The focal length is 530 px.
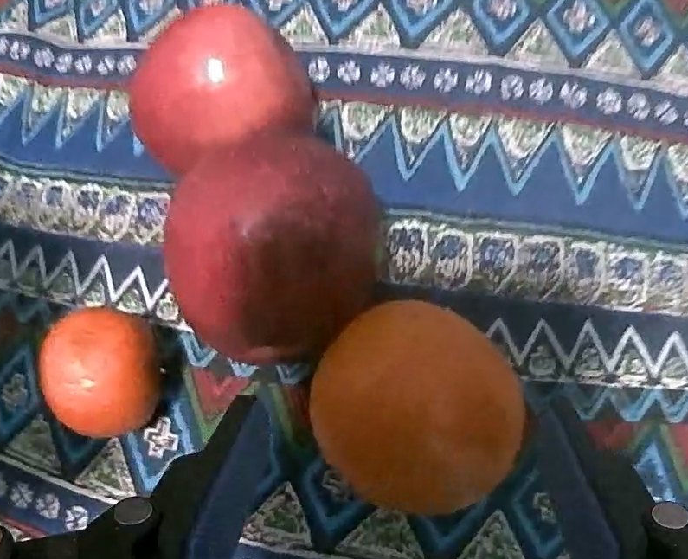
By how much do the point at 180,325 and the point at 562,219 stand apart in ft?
0.508

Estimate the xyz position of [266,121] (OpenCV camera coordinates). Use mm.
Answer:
(-25, -50, 164)

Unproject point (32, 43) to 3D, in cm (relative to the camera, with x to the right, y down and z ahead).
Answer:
(-17.7, -12.8, 23.9)

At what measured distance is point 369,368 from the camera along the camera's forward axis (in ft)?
0.442

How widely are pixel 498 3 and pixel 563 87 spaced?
51 millimetres

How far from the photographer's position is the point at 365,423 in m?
0.131

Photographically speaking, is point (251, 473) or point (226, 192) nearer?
point (251, 473)

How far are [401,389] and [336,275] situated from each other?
1.39 inches

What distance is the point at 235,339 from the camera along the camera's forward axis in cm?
15.0

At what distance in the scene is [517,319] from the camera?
0.188 meters

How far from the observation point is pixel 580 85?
20.7 centimetres

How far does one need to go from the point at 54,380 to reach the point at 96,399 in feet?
0.057

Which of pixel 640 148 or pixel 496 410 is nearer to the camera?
pixel 496 410

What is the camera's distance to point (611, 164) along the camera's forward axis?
0.652 ft

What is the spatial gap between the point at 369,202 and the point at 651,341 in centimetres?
11.9

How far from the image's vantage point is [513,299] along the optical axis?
0.190m

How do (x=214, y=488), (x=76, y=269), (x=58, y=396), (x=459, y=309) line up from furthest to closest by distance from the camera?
(x=76, y=269), (x=459, y=309), (x=58, y=396), (x=214, y=488)

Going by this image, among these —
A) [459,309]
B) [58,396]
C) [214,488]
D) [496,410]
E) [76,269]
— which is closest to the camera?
[214,488]

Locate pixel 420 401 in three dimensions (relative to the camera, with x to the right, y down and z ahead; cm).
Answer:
(1.8, 3.0, 12.8)

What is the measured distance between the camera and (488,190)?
204 mm

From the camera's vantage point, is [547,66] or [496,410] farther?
[547,66]

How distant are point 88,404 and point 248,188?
0.289 ft

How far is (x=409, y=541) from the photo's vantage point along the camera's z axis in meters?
0.164
